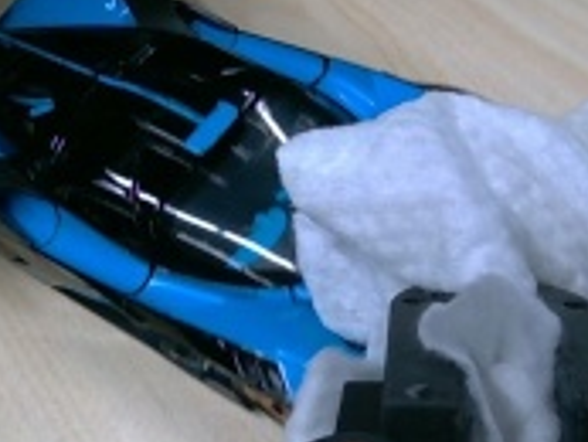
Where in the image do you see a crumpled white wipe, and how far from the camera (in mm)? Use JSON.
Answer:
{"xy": [511, 222], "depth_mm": 94}

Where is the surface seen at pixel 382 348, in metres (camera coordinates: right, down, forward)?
(0.012, 0.017, 0.095)

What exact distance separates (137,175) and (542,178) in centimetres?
7.5

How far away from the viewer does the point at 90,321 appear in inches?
6.22

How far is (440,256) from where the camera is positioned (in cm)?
9.3

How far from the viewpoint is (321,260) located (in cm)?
10.4

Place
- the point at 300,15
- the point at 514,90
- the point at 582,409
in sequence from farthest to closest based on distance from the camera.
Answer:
the point at 300,15, the point at 514,90, the point at 582,409

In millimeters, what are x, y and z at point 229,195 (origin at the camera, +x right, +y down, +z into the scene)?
(-11, -4, 134)

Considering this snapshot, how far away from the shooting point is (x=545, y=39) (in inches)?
6.71

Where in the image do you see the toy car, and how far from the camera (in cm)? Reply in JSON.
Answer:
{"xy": [120, 154], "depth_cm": 14.2}

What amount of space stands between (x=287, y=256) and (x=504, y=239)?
37 millimetres

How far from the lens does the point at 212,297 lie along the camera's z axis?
0.126 m

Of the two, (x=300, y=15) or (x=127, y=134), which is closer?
(x=127, y=134)

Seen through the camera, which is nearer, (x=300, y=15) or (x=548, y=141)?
(x=548, y=141)

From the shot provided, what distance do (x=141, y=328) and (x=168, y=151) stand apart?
32 millimetres

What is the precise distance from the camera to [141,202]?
137 millimetres

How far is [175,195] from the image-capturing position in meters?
0.136

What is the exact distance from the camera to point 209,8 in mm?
209
